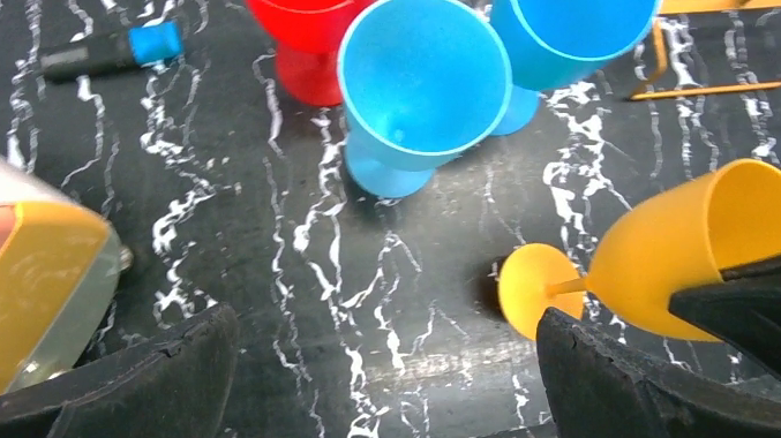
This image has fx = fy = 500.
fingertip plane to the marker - 0.277 meters
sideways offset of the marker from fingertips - Left 0.205 meters
